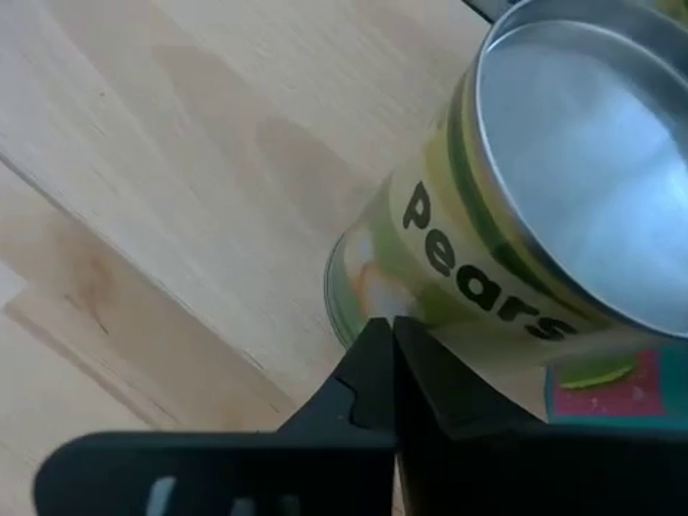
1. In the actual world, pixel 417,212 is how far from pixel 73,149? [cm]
~12.7 cm
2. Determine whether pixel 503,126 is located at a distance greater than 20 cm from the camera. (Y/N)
N
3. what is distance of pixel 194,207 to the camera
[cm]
~16.5 cm
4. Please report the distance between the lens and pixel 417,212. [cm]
~10.7 cm
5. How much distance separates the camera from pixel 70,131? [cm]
~16.4 cm
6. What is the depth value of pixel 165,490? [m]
~0.034 m
